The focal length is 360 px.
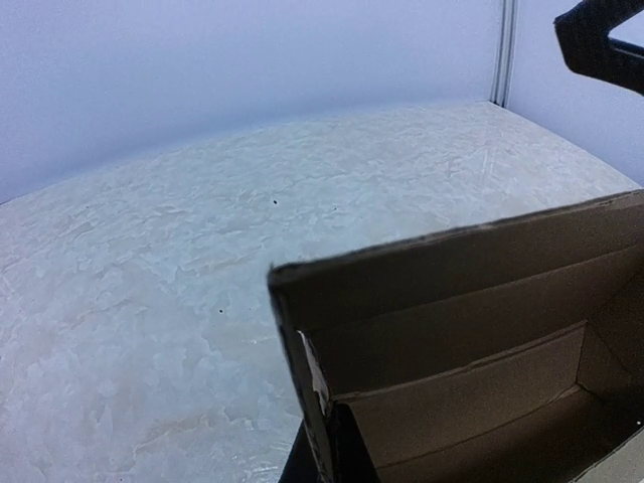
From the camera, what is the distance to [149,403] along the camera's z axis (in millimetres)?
197

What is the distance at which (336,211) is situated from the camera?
359mm

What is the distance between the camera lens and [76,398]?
19.3 cm

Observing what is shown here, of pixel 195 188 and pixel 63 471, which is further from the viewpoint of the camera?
pixel 195 188

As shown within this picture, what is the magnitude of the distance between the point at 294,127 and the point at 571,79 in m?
0.552

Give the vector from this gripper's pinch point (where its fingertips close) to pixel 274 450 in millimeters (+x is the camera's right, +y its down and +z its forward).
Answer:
(-29, 66, 81)

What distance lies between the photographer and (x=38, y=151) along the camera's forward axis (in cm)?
46.4

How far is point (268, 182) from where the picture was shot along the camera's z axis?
16.37 inches

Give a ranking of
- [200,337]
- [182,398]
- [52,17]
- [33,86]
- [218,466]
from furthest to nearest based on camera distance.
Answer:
[33,86] > [52,17] > [200,337] > [182,398] > [218,466]

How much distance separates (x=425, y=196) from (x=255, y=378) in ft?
0.862

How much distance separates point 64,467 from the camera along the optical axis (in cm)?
15.2

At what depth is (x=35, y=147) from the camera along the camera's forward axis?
457mm

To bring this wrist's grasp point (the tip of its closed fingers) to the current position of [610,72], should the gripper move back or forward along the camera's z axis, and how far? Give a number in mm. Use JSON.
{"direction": "back", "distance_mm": 21}

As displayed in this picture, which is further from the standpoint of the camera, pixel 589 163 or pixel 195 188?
pixel 589 163

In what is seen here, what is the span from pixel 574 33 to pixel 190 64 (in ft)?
1.818

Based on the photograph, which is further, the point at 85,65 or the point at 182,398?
the point at 85,65

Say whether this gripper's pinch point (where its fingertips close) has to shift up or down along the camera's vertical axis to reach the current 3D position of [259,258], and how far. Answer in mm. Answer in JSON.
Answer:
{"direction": "up", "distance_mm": 37}

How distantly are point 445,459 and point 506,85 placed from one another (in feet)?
2.653

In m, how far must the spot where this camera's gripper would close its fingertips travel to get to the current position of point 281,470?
0.105

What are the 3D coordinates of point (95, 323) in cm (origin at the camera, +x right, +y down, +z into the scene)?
(-19.0, 6.8, 25.0)

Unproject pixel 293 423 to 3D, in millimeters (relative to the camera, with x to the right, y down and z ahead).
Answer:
(-17, 105, 188)

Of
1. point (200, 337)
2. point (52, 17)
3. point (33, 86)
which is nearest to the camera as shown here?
point (200, 337)

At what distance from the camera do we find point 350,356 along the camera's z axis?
130 millimetres

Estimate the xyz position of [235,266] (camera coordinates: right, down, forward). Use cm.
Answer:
(-7.5, 2.0, 30.0)

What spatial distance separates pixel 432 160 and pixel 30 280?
508 mm

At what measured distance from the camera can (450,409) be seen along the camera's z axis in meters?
0.173

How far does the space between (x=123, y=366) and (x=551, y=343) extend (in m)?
0.291
